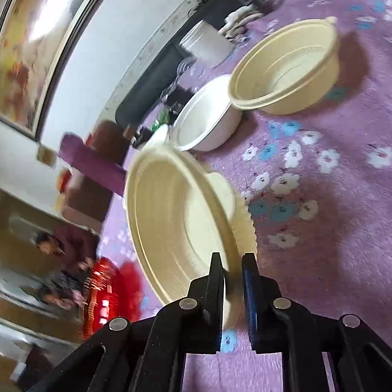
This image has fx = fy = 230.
farther from lens, the smaller white bowl at pixel (202, 122) or pixel (35, 173): pixel (35, 173)
pixel (66, 255) depth estimate (centimeters): 191.3
distance from the smaller white bowl at pixel (202, 122) to pixel (341, 85) (centimeters): 22.1
depth order pixel (303, 280) vs pixel (296, 13) - farther: pixel (296, 13)
front-most of pixel (225, 45), pixel (341, 85): pixel (341, 85)
